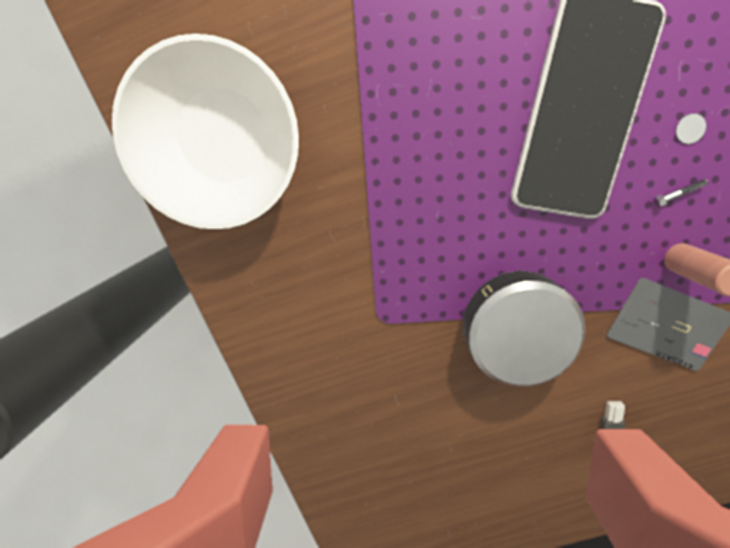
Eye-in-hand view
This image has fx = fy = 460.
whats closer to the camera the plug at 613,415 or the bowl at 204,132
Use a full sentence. Comparing the plug at 613,415 with the bowl at 204,132, the nearer to the camera is the bowl.
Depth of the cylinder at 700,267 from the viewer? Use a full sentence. In this image, the depth of the cylinder at 700,267 is roughly 12.4 inches.
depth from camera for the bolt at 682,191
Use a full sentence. The range from the camera to the bolt at 682,191 is 13.2 inches.
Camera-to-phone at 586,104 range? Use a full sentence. Relative to the camera, the phone at 586,104 sits at a depth of 12.5 inches.
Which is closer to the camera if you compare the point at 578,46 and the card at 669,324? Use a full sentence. Of the two, the point at 578,46 and the card at 669,324, the one nearest the camera is the point at 578,46.
